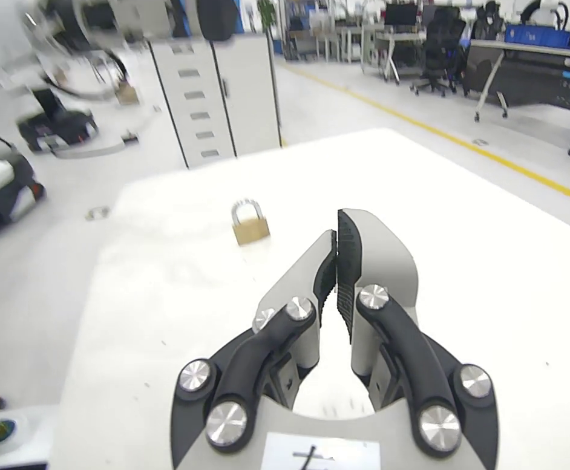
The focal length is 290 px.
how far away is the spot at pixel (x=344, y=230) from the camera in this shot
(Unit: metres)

0.113 metres

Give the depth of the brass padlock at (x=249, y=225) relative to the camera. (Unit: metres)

0.388 metres

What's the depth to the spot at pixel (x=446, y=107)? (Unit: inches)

122.8 inches

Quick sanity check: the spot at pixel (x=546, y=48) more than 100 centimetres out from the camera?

yep

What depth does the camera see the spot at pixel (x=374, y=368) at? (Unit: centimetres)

8.4 centimetres

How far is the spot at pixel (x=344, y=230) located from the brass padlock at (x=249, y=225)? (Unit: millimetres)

284 millimetres

